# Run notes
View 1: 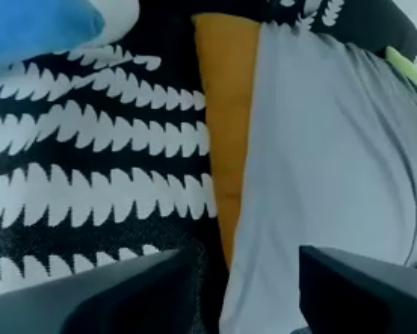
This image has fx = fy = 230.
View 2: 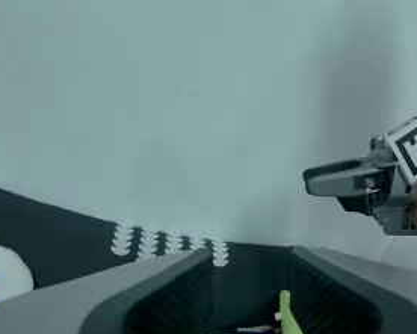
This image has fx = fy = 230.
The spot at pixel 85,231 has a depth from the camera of 56.2 cm.
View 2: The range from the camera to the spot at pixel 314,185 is 30.0 cm.
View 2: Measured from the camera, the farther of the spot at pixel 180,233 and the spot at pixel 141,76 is the spot at pixel 180,233.
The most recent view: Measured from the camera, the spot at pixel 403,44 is 50.6 cm away.
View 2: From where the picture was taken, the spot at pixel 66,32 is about 42.0 cm away.
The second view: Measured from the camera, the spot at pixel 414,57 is 52.9 cm away.
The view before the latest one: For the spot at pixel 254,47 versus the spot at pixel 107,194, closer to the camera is the spot at pixel 107,194.
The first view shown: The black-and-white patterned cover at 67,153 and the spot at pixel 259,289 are 17.8 cm apart.
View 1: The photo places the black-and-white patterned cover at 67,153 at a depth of 17.6 cm.
